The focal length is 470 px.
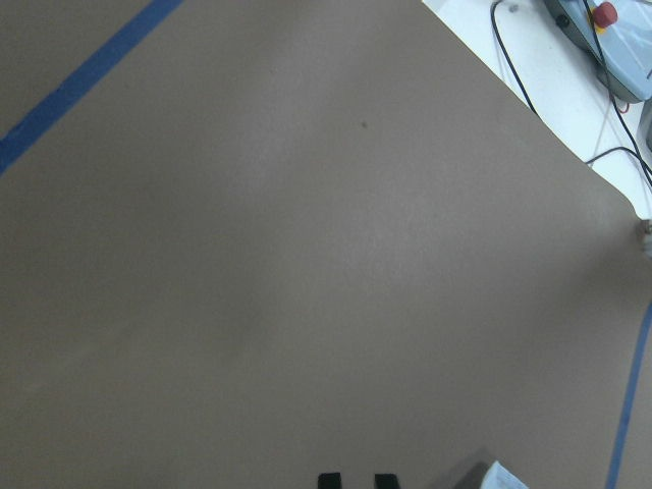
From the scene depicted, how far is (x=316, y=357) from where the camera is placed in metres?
0.236

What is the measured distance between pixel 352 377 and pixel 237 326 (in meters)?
0.066

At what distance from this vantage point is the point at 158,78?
228 mm

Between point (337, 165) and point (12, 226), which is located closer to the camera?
point (12, 226)

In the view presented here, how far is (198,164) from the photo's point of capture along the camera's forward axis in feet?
0.748

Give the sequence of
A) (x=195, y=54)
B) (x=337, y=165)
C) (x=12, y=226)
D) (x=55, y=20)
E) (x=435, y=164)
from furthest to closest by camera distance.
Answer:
(x=435, y=164)
(x=337, y=165)
(x=195, y=54)
(x=55, y=20)
(x=12, y=226)

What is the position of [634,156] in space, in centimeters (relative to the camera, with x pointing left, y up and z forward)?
(-39.8, 11.8, 61.1)

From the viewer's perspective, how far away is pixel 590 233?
0.361 meters

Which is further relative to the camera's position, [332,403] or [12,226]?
[332,403]

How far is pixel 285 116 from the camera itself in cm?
25.7

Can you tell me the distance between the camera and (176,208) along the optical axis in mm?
219

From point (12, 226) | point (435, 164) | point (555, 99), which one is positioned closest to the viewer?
point (12, 226)

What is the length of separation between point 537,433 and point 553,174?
185mm

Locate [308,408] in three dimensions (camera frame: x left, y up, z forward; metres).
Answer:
(0.009, -0.077, 0.228)

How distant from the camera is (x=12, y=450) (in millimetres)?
172

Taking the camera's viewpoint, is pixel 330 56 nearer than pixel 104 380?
No

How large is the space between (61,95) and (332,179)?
0.135m

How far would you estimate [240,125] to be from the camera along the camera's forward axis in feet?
0.796

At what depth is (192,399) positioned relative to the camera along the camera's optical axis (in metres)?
0.205

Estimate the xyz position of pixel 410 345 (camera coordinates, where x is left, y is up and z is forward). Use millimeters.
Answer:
(-46, -55, 263)

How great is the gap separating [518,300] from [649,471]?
0.167 metres

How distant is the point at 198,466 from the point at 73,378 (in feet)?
0.205

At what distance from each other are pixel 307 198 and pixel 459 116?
0.137 meters
